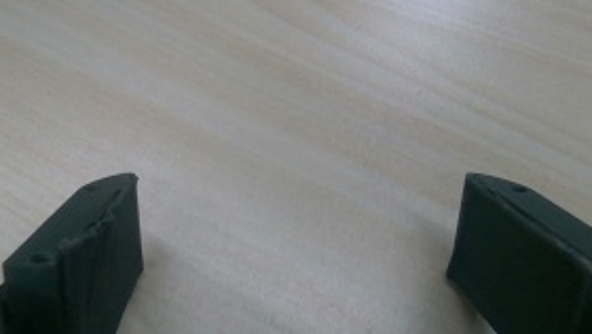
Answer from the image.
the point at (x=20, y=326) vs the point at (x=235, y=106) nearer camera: point at (x=20, y=326)
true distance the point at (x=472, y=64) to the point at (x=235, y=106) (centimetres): 7.3
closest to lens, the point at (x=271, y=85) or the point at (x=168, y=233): point at (x=168, y=233)
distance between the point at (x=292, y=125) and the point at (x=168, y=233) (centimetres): 4.4
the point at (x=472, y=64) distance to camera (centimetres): 14.3
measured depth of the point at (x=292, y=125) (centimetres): 12.7
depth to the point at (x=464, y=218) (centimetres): 8.9
